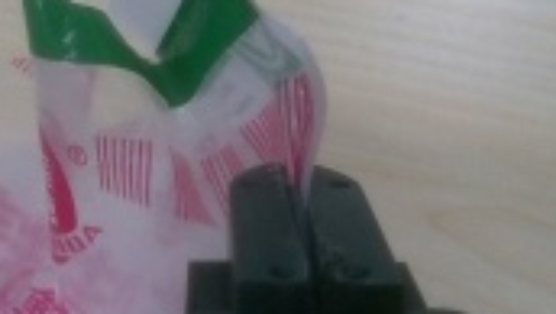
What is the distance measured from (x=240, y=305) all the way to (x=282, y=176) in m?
0.033

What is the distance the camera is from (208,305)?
0.084 m

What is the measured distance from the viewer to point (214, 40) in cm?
12.3

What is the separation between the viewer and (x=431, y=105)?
21.4 centimetres

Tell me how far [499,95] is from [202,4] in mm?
121

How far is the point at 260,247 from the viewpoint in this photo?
0.283 ft

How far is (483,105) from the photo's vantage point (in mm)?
212

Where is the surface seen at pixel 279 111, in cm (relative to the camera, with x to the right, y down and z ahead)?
(0.0, -0.7, 11.3)

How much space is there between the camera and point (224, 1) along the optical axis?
121 mm

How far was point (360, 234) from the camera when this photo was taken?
0.292 feet

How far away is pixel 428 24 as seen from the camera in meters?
0.234

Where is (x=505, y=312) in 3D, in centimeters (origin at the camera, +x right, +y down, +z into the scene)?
(5.4, 3.8, 17.3)

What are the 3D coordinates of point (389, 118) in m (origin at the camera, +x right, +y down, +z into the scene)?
(0.032, -0.011, 0.212)

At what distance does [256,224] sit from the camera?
91mm

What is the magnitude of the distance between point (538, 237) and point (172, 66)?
0.109m

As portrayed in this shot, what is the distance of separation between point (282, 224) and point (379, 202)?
106mm
